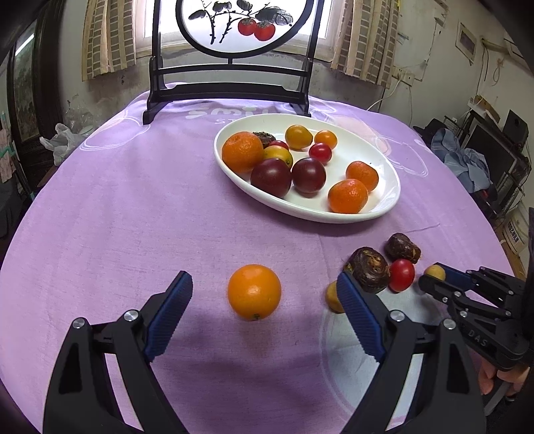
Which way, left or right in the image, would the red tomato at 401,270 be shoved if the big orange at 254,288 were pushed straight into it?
right
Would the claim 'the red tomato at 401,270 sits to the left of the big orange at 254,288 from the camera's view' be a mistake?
yes
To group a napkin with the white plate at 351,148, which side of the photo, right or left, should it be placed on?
right
